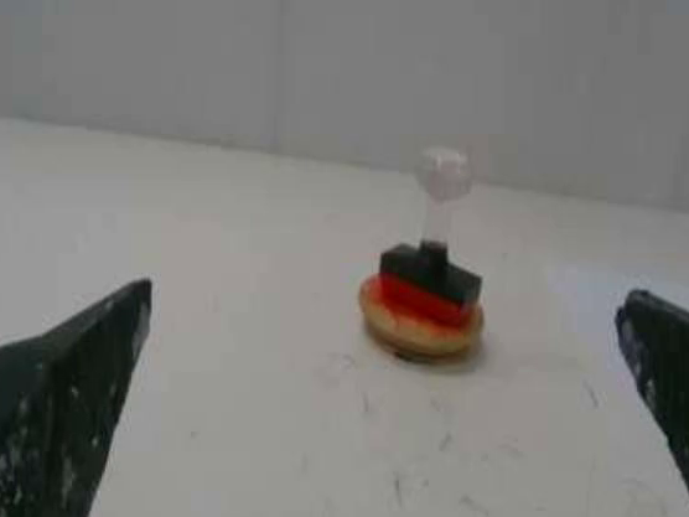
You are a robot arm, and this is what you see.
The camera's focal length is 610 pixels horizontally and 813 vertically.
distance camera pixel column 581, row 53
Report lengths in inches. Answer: 25.9 inches
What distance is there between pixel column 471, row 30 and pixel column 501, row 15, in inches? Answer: 1.3 inches
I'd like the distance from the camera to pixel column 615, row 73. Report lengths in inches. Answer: 26.1 inches
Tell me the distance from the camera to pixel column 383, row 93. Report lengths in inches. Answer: 26.8 inches
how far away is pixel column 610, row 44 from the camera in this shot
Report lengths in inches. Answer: 25.8 inches
